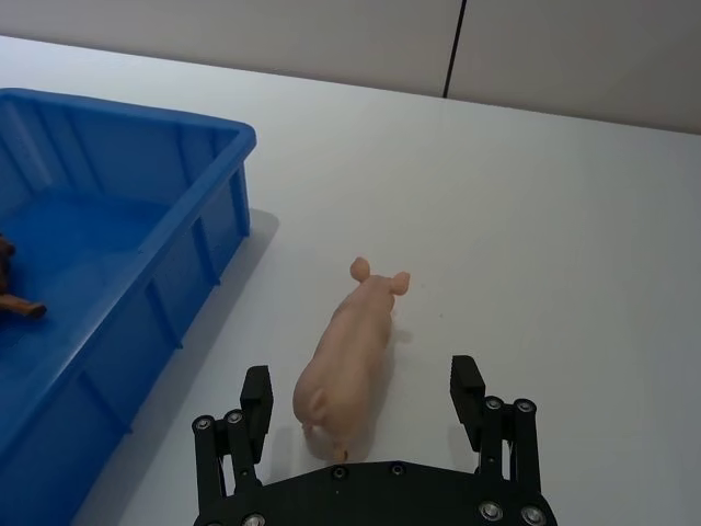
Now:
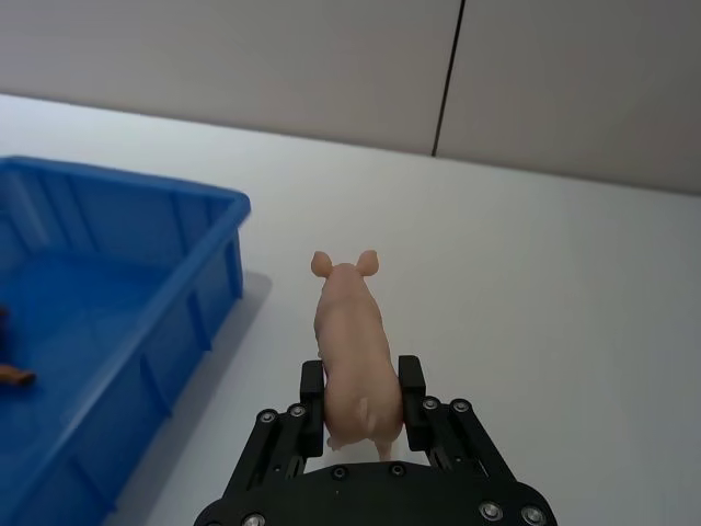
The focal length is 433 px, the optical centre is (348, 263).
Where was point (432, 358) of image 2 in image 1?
[440, 296]
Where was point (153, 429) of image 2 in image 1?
[164, 359]
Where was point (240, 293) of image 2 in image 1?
[247, 231]
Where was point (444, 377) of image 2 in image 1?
[452, 314]
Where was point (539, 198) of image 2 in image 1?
[553, 140]
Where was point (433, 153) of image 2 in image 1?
[444, 95]
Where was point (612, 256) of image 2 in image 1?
[627, 199]
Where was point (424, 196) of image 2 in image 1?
[434, 137]
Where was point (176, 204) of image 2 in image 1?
[179, 137]
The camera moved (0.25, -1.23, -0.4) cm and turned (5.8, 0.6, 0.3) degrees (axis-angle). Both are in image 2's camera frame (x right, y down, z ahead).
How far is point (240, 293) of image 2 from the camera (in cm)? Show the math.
Match in image 1: (247, 231)
Lens distortion: small
Without the rotation = (247, 231) rotated by (-5.8, -0.6, -0.3) degrees = (242, 275)
Parallax in y = 275 − 293 = -18 px
Pixels from centre = 275 − 263 = 12 px
Depth = (focal length × move down − pixels from centre × move ahead) / parallax = (433 × (-1.23) − 12 × (-0.4)) / (-18) = (-532.59 − (-4.8)) / (-18) = -527.79 / (-18) = 29.3 cm
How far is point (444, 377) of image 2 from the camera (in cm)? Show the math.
Match in image 1: (452, 314)
Lens distortion: small
Without the rotation = (452, 314) rotated by (-5.8, -0.6, -0.3) degrees = (449, 358)
Parallax in y = 358 − 377 = -19 px
Pixels from centre = 358 − 263 = 95 px
Depth = (focal length × move down − pixels from centre × move ahead) / parallax = (433 × (-1.23) − 95 × (-0.4)) / (-19) = (-532.59 − (-38)) / (-19) = -494.59 / (-19) = 26.0 cm
